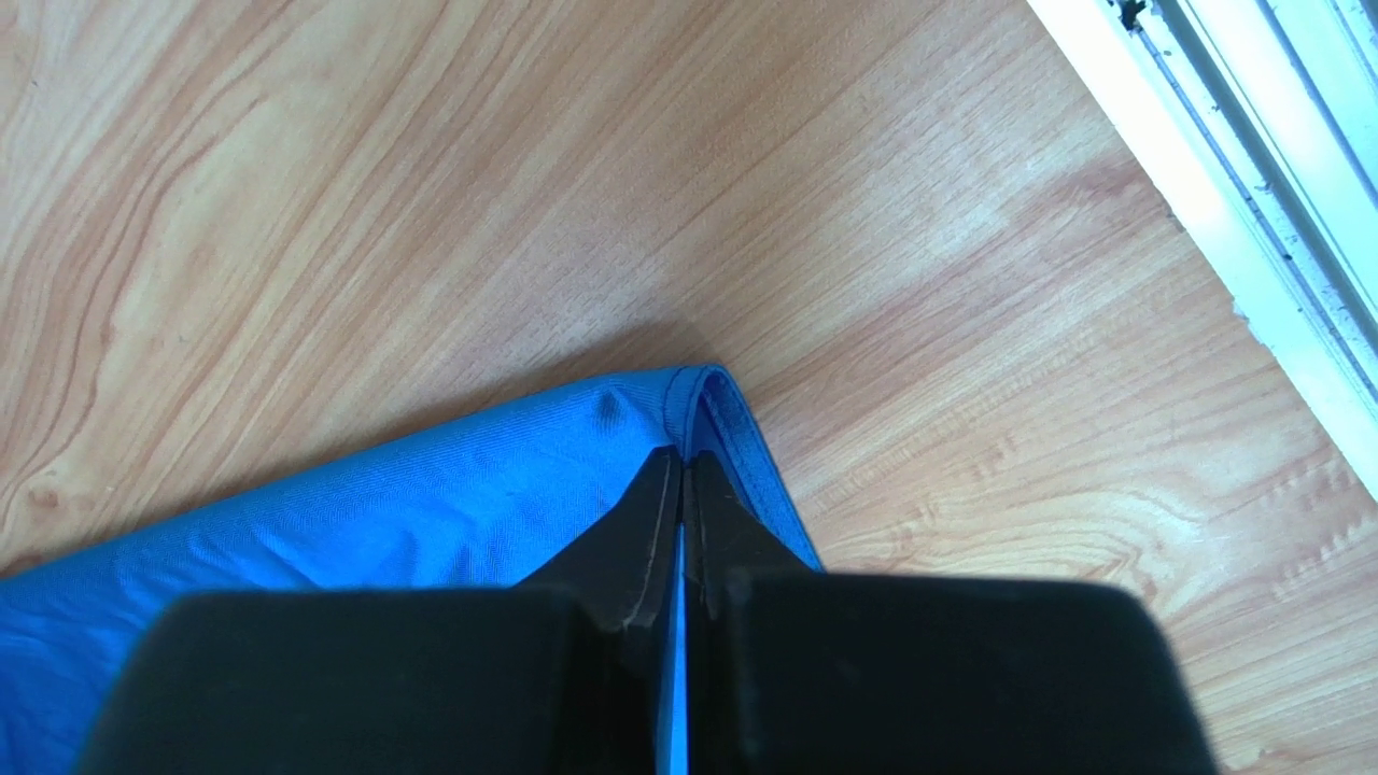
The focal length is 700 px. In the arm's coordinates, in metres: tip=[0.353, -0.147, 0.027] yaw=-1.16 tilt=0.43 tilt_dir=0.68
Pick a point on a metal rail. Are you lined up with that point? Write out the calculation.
Metal rail: pixel (1246, 163)
Spot straight below the gripper: (684, 435)
Gap right in the picture: about 0.104 m
Gap up in the picture: about 0.061 m
Picture right, in the arm's axes = (cos(yaw), sin(yaw)) = (cos(-1.16), sin(-1.16)) = (0.399, -0.917)
Picture up, in the arm's axes = (-sin(yaw), cos(yaw)) = (0.917, 0.399)
Move = gap right * picture right + gap up * picture up = 0.104 * (0.399, -0.917) + 0.061 * (0.917, 0.399) = (0.097, -0.071) m
Target = tip + move = (0.353, -0.147) + (0.097, -0.071) = (0.450, -0.218) m
Length of the move = sqrt(0.097^2 + (-0.071)^2) = 0.120 m
Lined up (within 0.02 m)? 0.120 >= 0.02, so no
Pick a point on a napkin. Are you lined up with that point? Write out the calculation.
Napkin: pixel (404, 517)
Spot straight below the gripper: (684, 435)
Gap right in the picture: about -0.076 m
Gap up in the picture: about -0.032 m
Picture right, in the arm's axes = (cos(yaw), sin(yaw)) = (cos(-1.16), sin(-1.16)) = (0.399, -0.917)
Picture up, in the arm's axes = (-sin(yaw), cos(yaw)) = (0.917, 0.399)
Move = gap right * picture right + gap up * picture up = -0.076 * (0.399, -0.917) + (-0.032) * (0.917, 0.399) = (-0.060, 0.057) m
Target = tip + move = (0.353, -0.147) + (-0.060, 0.057) = (0.293, -0.090) m
Length of the move = sqrt((-0.060)^2 + 0.057^2) = 0.083 m
Lined up (within 0.02 m)? 0.083 >= 0.02, so no
